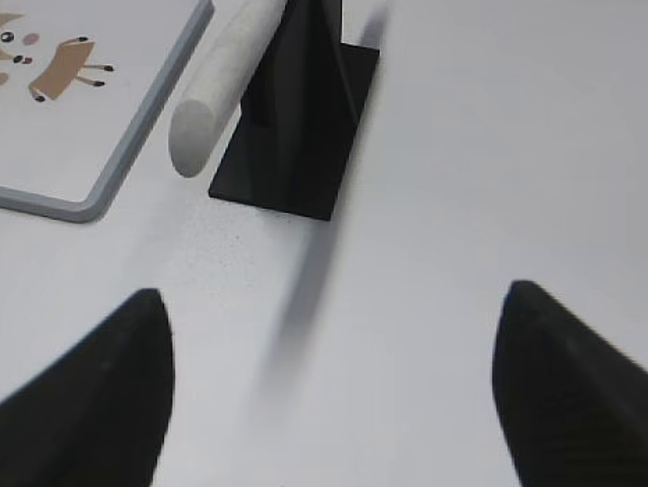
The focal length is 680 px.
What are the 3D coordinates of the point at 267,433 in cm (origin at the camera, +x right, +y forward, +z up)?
(-2.8, 34.5, -9.3)

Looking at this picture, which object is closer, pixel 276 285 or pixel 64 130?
pixel 276 285

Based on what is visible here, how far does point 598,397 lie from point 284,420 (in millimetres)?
280

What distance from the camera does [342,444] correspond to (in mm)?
342

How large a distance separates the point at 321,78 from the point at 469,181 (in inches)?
4.46

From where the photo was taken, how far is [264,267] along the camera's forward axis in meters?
0.395

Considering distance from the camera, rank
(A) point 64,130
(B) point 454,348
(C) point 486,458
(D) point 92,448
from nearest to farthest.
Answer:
(D) point 92,448 → (C) point 486,458 → (B) point 454,348 → (A) point 64,130

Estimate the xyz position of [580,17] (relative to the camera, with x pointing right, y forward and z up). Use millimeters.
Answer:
(198, 513, 174)

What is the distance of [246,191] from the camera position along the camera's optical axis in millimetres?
418

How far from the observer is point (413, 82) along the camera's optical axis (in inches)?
18.77

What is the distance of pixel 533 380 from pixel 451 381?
10.33 inches

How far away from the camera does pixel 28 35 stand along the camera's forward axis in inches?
19.26

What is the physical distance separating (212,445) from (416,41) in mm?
319

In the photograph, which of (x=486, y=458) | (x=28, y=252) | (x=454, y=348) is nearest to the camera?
(x=486, y=458)

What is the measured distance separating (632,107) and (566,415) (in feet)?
1.404

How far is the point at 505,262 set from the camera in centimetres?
39.7

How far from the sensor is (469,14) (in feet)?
1.690

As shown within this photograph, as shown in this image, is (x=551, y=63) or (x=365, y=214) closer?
(x=365, y=214)

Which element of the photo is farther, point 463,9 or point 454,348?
point 463,9

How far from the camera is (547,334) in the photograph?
98 millimetres

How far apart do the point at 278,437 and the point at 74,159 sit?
0.216 metres

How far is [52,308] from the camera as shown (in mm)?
381

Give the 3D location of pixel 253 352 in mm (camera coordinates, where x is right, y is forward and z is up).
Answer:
(-37, 368, -57)
